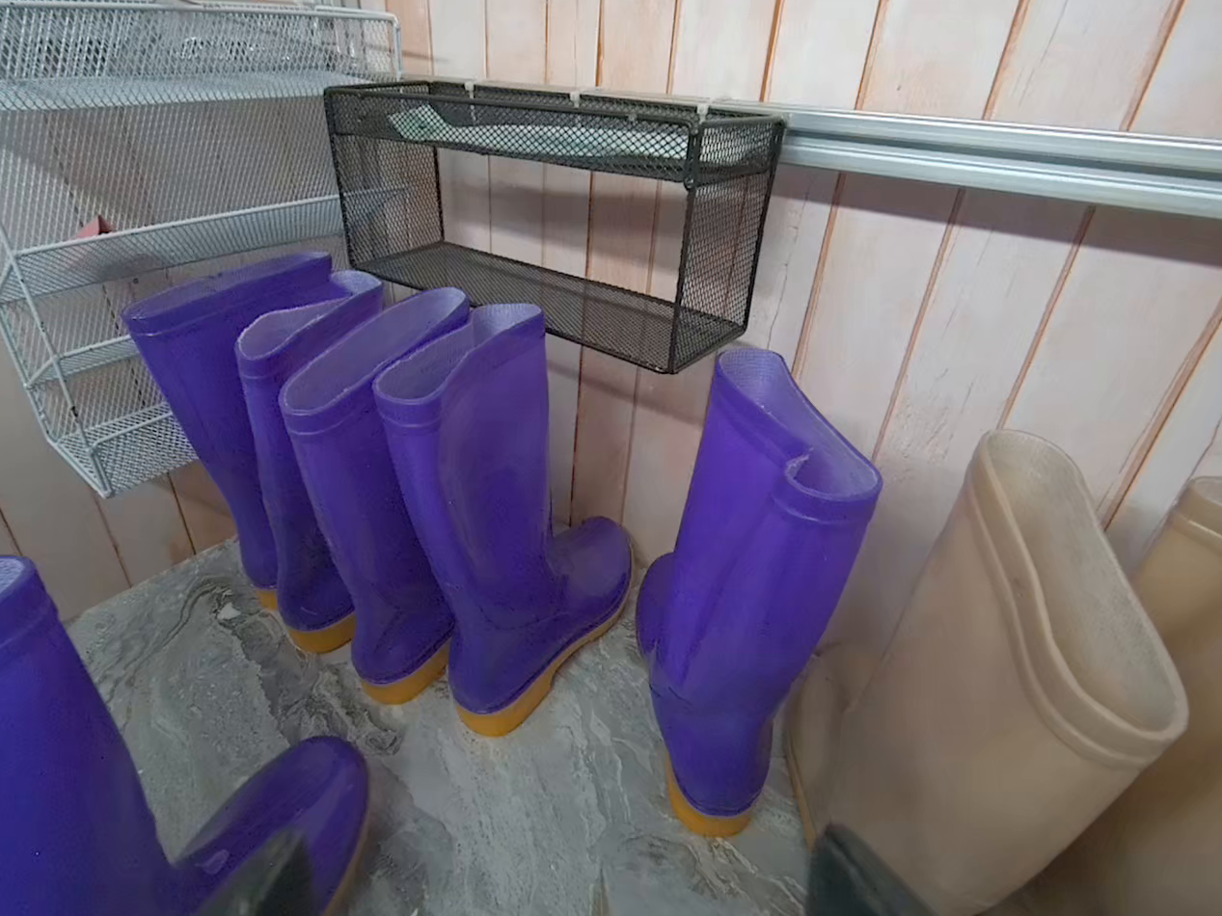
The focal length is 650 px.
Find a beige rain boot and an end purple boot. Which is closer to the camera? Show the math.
Beige rain boot: pixel (1022, 701), depth ~ 22.9 cm
End purple boot: pixel (534, 592), depth ~ 47.1 cm
Compare the depths: 22.9 < 47.1
Answer: beige rain boot
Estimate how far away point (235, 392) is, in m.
0.477
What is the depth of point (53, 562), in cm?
61.8
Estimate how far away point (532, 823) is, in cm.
44.3
